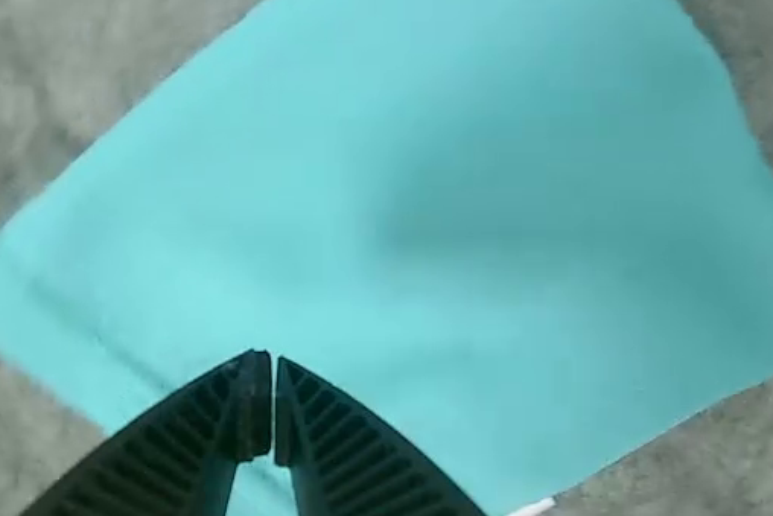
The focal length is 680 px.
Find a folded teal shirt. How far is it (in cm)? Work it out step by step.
Position in the image: (423, 200)
Opposite edges: (221, 36), (577, 482)
Size in pixels = √((577 − 221)² + (482 − 36)²) = 571 px
Real size ≈ 16.2 cm
Depth = focal length × real size / size in pixels = 680 × 16.2 / 571 = 19.3 cm
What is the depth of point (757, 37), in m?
0.167
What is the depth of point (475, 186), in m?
0.178
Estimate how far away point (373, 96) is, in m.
0.171
